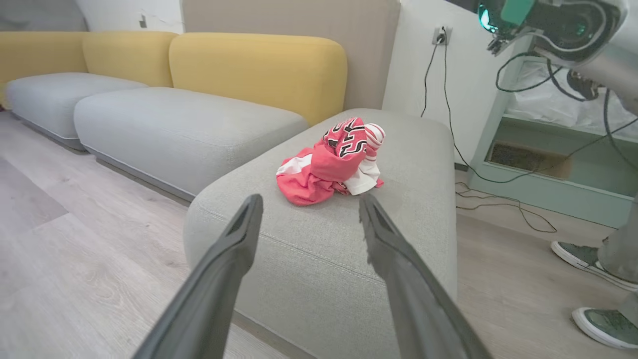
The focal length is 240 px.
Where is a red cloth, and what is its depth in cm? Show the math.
Pixel: (309, 185)
Edges: (285, 196), (366, 141)
Size in pixels = sqrt((366 - 285)^2 + (196 - 141)^2) = 98 px
Real size: about 18.4 cm
Depth = focal length * real size / size in pixels = 240 * 18.4 / 98 = 45.1 cm
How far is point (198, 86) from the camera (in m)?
1.51
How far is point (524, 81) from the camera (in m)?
1.14
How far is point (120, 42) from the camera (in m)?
1.69
